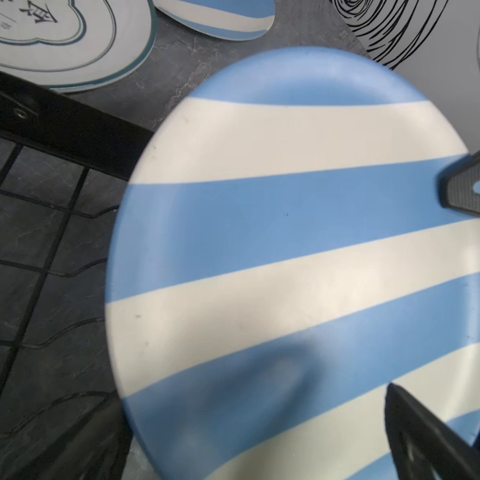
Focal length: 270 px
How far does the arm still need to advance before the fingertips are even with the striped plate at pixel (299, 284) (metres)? 0.033
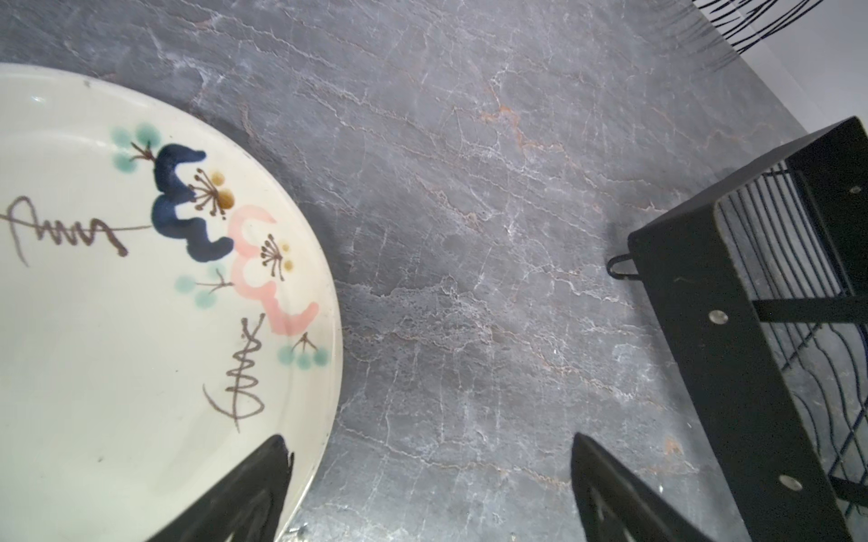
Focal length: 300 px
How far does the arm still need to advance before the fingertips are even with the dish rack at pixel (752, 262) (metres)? 0.197
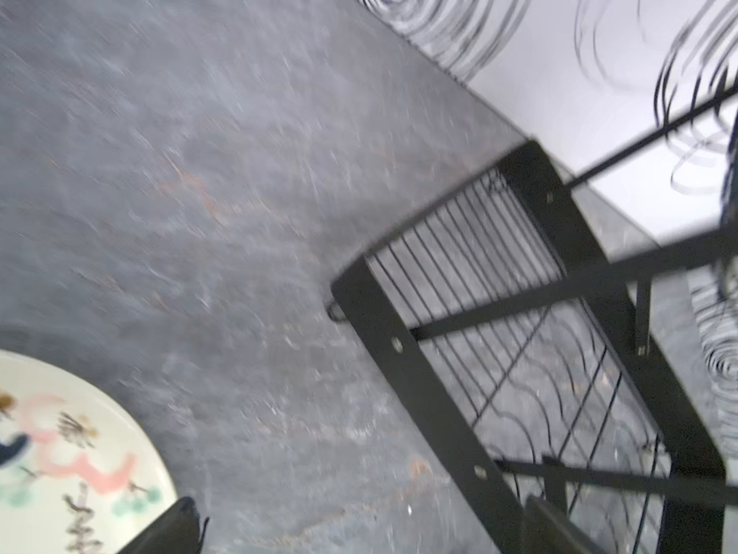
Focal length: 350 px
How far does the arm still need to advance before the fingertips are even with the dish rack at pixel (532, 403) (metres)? 0.207
